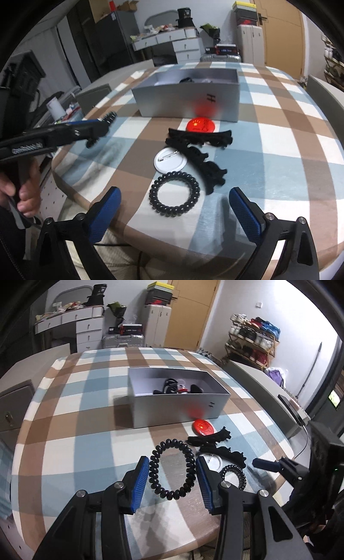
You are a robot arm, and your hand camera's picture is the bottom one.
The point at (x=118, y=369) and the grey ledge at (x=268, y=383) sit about 0.638 m from each other.
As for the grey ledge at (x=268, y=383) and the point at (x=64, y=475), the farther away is the grey ledge at (x=268, y=383).
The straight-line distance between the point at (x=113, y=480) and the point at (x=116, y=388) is 0.208 m.
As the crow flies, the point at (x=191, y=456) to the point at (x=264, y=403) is 0.454 m.
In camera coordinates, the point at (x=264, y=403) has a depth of 0.411 m.
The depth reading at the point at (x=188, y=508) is 0.144 m.
